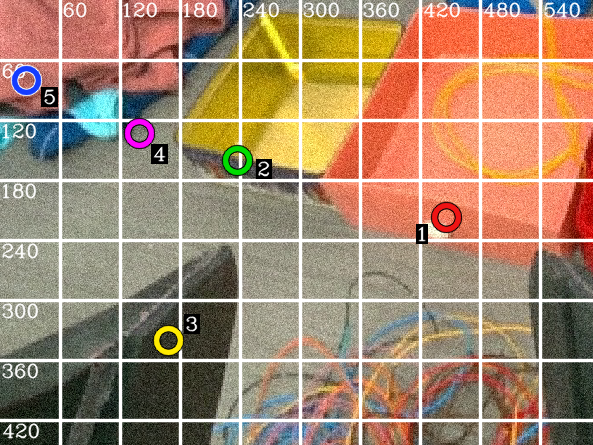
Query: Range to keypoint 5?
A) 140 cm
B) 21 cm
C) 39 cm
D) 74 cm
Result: D
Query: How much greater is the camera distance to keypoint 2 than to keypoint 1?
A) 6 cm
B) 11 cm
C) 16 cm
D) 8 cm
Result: B
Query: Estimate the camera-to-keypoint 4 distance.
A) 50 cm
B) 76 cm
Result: B
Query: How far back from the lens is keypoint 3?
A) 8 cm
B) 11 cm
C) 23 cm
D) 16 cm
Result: B
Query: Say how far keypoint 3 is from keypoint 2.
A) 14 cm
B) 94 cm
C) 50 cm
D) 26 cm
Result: C
